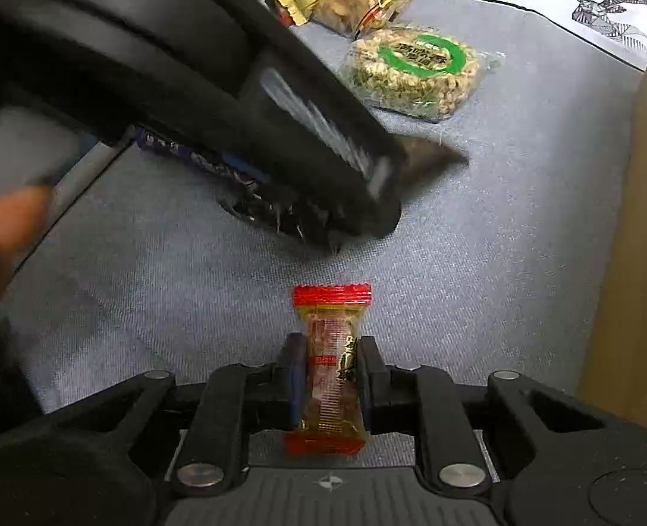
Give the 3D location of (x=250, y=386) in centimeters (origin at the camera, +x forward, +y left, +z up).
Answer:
(9.4, 1.6, -2.7)

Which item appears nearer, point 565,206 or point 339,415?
point 339,415

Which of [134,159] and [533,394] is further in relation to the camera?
[134,159]

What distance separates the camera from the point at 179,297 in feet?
0.653

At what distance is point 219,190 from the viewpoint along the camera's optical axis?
0.772 feet

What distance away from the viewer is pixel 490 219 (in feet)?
0.715

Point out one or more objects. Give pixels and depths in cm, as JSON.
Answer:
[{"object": "small red-ended candy", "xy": [332, 367], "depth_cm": 13.2}]

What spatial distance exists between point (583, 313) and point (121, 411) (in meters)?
0.197

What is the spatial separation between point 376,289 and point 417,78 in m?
0.127

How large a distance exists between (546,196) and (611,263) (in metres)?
0.054

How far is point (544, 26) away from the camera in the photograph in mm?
323

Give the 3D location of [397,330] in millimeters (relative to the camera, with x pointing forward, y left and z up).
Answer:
(191, -32, -30)

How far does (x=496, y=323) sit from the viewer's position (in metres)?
0.189

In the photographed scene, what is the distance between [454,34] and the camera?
31.7 cm

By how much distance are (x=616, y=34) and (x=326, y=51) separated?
292 millimetres

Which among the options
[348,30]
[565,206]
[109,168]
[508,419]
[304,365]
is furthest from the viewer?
[348,30]

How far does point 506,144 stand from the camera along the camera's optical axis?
24.7 cm

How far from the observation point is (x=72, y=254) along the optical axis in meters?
0.216
